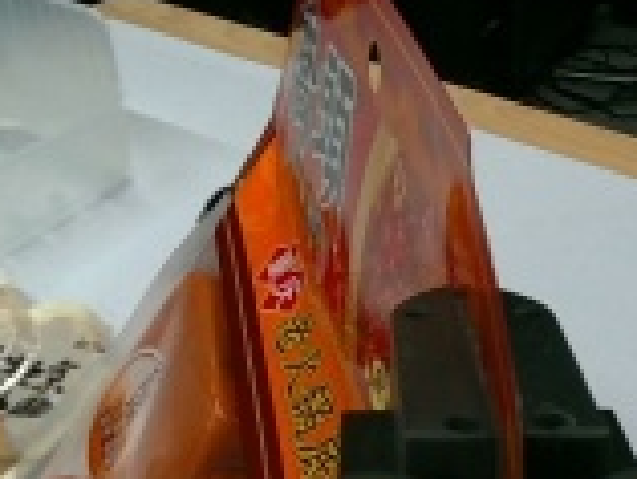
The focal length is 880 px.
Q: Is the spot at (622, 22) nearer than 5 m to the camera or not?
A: Yes
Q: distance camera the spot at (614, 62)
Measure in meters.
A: 2.114
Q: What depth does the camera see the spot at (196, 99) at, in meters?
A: 0.601
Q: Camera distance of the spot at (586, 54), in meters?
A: 2.167
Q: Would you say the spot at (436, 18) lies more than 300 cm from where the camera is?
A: No
